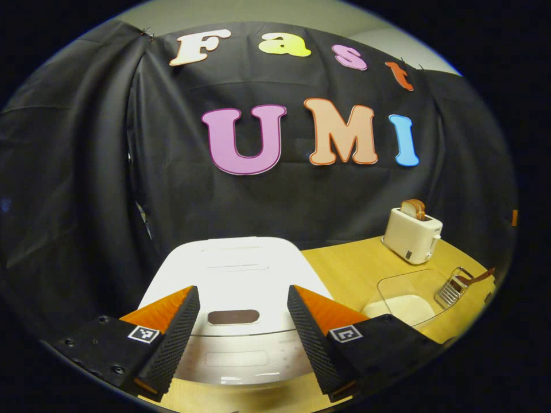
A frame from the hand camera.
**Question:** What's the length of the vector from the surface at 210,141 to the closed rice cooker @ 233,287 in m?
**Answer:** 0.567 m.

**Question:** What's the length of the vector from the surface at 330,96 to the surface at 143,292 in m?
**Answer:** 1.117 m.

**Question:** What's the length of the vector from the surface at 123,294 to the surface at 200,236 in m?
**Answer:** 0.401 m.

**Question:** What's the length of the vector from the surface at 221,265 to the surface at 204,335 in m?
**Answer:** 0.134 m.

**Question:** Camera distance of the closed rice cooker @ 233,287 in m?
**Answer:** 0.204 m.

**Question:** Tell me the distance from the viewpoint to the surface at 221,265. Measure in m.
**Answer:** 0.247 m.

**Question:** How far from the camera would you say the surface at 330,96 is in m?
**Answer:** 0.576 m.

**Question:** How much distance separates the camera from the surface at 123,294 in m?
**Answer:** 0.400 m.

